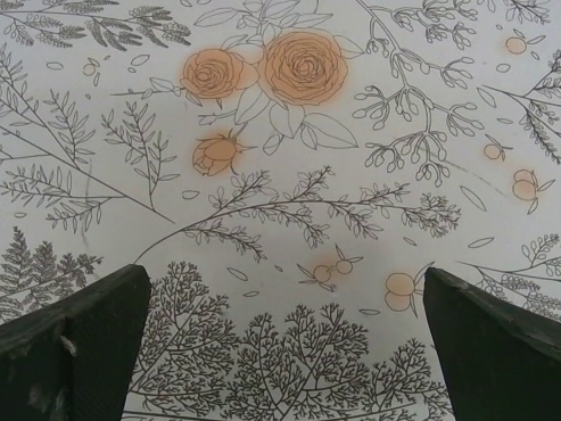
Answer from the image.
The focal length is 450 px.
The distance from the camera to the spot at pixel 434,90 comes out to 19.7 cm.
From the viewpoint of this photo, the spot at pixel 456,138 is 19.0 cm away.
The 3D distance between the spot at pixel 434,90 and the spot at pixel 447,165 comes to 3.6 cm.
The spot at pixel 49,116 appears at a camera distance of 19.9 cm.
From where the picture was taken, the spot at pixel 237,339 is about 16.9 cm away.
